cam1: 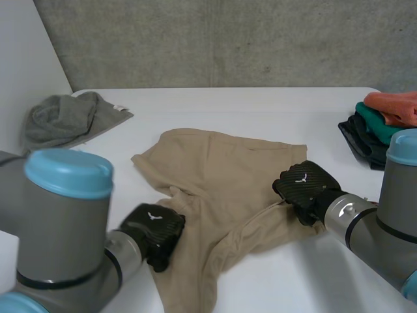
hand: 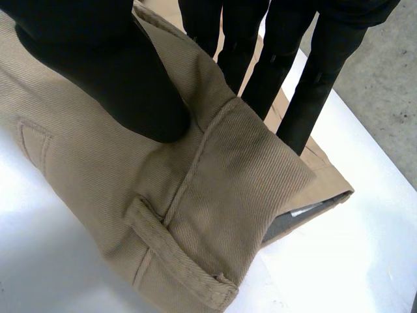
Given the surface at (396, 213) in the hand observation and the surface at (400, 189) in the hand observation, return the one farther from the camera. The surface at (400, 189) in the hand observation.
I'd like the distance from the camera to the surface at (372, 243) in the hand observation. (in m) Approx. 0.328 meters.
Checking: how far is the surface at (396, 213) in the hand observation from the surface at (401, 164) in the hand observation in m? Approx. 0.212 meters.
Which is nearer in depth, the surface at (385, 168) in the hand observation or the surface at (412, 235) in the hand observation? The surface at (412, 235) in the hand observation.
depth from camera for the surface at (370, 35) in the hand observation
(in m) Approx. 0.585 meters.
